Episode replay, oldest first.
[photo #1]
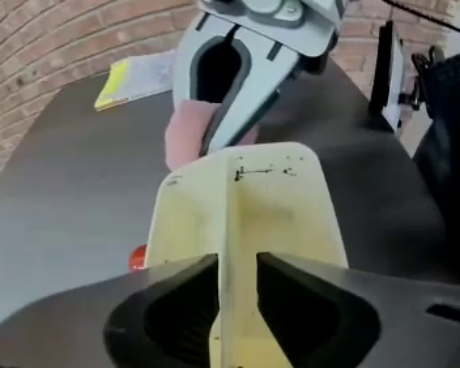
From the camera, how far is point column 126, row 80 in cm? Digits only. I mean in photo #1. 39.2
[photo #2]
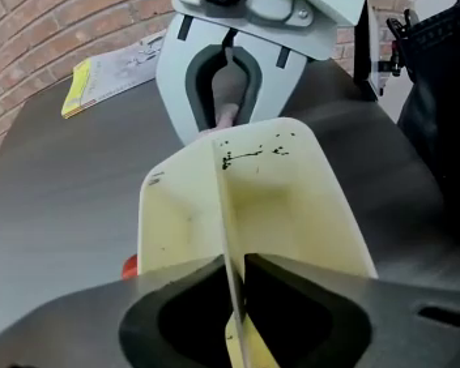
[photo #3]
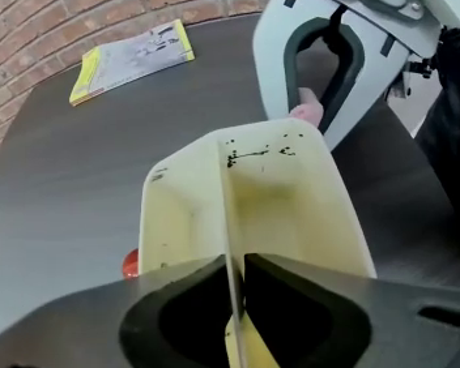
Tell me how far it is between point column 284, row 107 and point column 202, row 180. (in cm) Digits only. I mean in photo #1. 21.4
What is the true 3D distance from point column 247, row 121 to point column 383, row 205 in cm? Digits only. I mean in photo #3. 18.0
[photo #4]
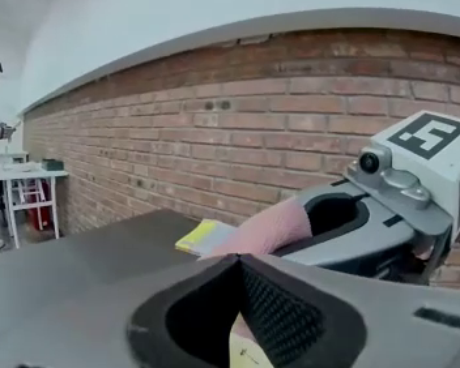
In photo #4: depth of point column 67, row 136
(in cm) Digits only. 139.3
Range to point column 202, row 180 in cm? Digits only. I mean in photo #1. 14.5
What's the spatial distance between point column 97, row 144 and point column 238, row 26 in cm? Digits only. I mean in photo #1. 31.3
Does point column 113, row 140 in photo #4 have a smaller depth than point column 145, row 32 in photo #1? no
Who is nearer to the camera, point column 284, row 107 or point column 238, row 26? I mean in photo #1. point column 238, row 26
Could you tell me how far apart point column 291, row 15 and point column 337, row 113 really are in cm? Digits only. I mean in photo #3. 6.5
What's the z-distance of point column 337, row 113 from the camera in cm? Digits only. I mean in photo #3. 10.7
